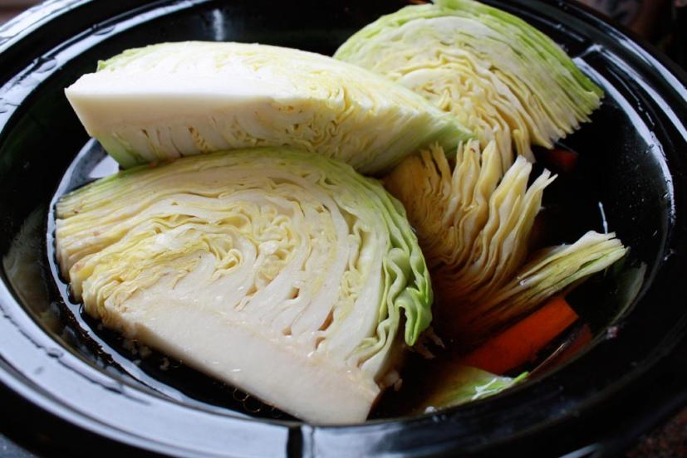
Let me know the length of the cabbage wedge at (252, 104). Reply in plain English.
About 14.8cm, I think.
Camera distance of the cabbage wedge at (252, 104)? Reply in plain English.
Estimated at 37.4cm.
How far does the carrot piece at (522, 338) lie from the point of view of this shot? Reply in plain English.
That's 37.2cm.
